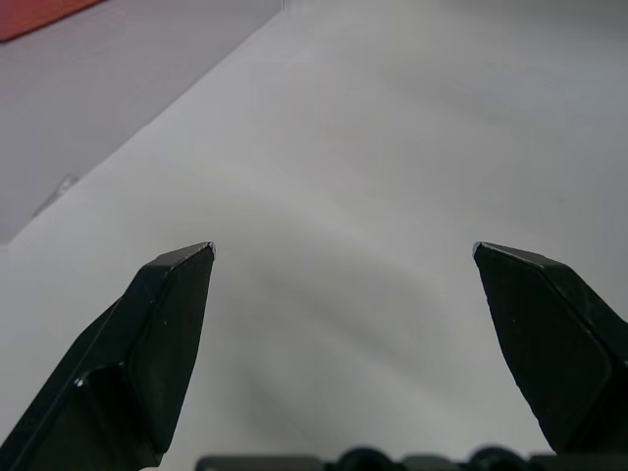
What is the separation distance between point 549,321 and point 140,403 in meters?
0.073

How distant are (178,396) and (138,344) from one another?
0.019 meters

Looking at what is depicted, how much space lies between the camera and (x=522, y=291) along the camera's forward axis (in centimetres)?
8.0

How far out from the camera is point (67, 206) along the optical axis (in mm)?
279

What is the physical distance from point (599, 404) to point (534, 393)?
1.6 cm

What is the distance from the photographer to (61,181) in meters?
0.295

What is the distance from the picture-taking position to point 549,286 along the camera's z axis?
0.071 meters

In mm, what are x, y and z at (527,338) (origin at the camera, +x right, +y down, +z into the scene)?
(44, 21, 78)

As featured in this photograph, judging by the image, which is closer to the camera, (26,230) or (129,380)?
(129,380)

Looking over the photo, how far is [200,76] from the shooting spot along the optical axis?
32.9 centimetres

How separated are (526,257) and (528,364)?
22 millimetres

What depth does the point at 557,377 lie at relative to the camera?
0.226ft

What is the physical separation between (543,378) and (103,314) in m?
0.081

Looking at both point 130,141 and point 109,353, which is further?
point 130,141

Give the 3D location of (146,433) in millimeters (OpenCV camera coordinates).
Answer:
(-28, 33, 65)

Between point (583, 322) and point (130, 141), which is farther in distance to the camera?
point (130, 141)

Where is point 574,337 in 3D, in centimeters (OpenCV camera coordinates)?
(4.4, 1.7, 6.5)

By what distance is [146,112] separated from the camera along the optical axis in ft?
1.047

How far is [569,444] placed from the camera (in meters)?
0.066

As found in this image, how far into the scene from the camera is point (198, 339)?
86mm
